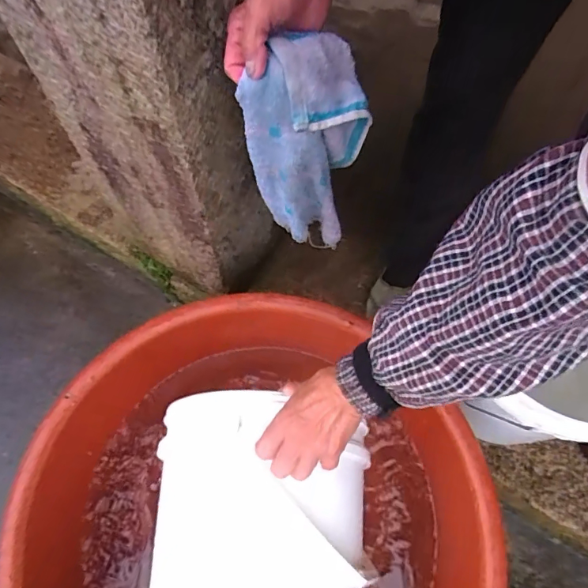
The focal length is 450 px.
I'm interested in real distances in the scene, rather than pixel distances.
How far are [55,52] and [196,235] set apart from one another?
0.269 metres

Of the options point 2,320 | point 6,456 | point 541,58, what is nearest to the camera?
point 541,58

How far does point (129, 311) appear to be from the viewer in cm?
96.7

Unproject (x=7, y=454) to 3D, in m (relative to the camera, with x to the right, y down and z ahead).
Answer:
(-0.524, 0.293, 0.815)

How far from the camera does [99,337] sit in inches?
36.59

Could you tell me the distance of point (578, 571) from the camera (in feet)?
2.401

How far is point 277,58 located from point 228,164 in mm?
215

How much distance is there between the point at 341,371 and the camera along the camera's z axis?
40.3cm

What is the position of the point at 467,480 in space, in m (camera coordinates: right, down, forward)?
(0.202, 0.218, 0.519)

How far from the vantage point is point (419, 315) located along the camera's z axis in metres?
0.305

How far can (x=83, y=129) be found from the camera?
1.921 ft

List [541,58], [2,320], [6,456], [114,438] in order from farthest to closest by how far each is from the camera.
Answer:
[2,320] > [6,456] > [114,438] > [541,58]

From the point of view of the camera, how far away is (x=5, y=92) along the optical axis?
1.109 metres

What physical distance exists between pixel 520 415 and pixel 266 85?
45.6cm

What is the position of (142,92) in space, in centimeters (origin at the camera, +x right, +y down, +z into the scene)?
(-15.0, -19.9, 44.0)

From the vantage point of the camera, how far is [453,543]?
1.793 ft

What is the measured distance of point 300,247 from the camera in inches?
34.34

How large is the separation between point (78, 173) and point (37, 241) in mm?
185

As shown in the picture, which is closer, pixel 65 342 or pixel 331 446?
pixel 331 446

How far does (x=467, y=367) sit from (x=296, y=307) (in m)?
0.331

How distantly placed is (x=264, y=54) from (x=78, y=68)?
0.760ft

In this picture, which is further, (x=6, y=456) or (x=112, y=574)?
(x=6, y=456)

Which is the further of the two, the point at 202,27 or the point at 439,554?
the point at 439,554
